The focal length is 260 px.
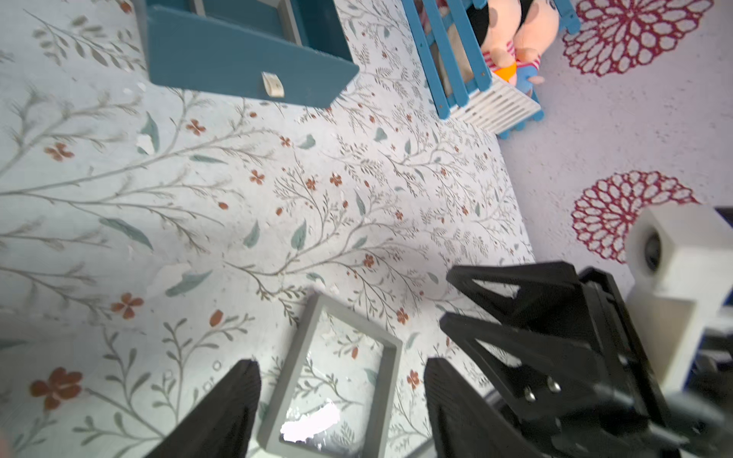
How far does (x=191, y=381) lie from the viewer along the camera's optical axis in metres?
0.173

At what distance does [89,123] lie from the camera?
0.179 meters

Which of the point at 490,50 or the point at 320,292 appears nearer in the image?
the point at 320,292

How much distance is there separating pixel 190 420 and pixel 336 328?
19.1 centimetres

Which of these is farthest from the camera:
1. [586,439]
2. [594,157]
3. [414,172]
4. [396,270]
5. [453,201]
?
[594,157]

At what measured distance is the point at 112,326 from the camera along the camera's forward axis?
15.8 centimetres

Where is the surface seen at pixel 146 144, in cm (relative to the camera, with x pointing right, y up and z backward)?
(-15.5, 5.9, -19.6)

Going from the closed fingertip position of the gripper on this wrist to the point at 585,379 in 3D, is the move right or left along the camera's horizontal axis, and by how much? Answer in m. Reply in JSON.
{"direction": "right", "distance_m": 0.122}

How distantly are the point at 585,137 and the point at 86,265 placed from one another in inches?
33.42

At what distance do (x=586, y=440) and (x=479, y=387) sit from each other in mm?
224

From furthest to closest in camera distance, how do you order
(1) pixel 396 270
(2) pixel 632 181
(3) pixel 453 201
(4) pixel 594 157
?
(4) pixel 594 157 → (2) pixel 632 181 → (3) pixel 453 201 → (1) pixel 396 270

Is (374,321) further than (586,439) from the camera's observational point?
Yes

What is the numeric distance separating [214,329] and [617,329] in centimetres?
26.2

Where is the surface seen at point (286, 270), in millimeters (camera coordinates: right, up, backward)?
(-57, -37, -233)

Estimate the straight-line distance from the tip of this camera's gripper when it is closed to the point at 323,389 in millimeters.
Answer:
154

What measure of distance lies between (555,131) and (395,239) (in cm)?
58.2

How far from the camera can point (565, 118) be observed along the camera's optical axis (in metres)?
0.609

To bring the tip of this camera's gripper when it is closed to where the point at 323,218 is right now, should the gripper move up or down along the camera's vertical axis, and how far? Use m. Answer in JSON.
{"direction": "up", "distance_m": 0.059}

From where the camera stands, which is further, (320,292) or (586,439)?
(320,292)

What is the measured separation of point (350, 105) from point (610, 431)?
360 millimetres

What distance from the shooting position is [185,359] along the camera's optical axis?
0.174m

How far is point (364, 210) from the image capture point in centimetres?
31.1

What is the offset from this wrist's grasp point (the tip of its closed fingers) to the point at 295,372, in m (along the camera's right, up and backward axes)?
(-0.040, -0.054, -0.101)

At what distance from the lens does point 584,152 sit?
22.87 inches

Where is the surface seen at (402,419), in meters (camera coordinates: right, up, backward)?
(0.055, -0.184, -0.260)

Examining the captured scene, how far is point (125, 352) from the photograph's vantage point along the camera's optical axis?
0.520 feet

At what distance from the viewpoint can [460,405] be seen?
0.226ft
